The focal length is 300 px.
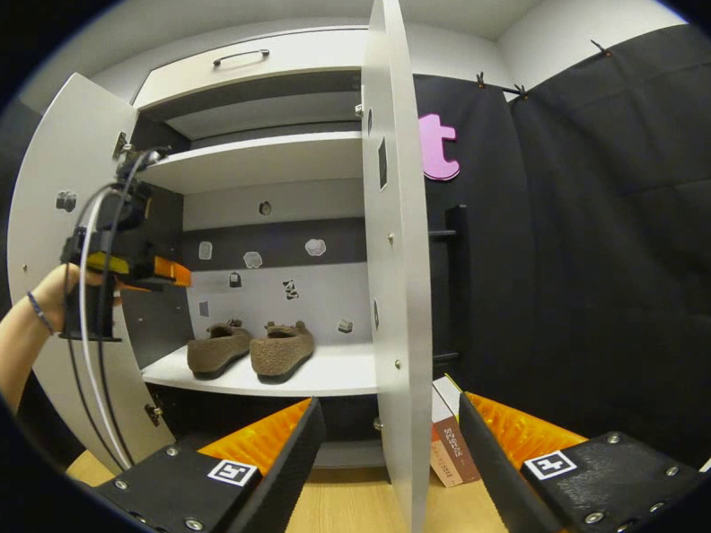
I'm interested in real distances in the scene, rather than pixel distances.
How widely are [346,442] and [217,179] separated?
76.9cm

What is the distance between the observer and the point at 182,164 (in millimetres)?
481

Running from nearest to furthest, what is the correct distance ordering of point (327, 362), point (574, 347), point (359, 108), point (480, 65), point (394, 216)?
point (394, 216), point (359, 108), point (327, 362), point (574, 347), point (480, 65)

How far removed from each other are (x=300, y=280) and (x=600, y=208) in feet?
3.11

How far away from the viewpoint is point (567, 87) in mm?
648

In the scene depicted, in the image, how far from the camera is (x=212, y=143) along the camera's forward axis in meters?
0.70

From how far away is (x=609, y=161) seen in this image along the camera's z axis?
0.57 meters

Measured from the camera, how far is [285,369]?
483 mm

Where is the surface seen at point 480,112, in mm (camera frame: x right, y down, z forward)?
(474, -690, 892)

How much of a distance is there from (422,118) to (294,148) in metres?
0.59

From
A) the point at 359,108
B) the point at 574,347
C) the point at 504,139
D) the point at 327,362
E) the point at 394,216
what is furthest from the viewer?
the point at 504,139

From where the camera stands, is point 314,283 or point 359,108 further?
point 314,283

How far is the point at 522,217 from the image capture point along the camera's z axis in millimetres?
869

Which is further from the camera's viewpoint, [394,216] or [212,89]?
[212,89]

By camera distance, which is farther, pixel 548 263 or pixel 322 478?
pixel 548 263

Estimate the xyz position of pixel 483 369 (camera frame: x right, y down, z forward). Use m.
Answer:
(0.430, 0.404, 0.851)

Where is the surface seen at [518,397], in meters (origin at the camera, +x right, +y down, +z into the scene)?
(0.602, 0.574, 0.849)

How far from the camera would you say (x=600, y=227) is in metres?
0.65

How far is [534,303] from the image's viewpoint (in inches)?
33.65

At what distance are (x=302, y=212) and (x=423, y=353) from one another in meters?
0.63

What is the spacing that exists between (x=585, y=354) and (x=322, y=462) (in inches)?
34.03

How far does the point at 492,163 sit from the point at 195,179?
942 mm

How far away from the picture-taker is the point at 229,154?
0.48 metres
